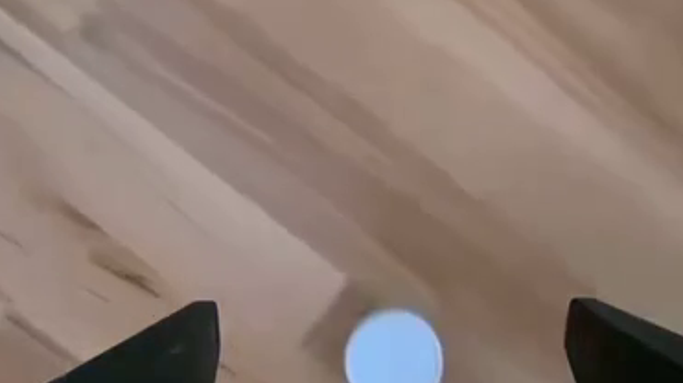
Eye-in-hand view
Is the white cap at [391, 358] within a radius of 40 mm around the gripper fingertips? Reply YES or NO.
NO
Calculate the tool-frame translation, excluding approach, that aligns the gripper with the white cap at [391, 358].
right by 2 mm / down by 33 mm
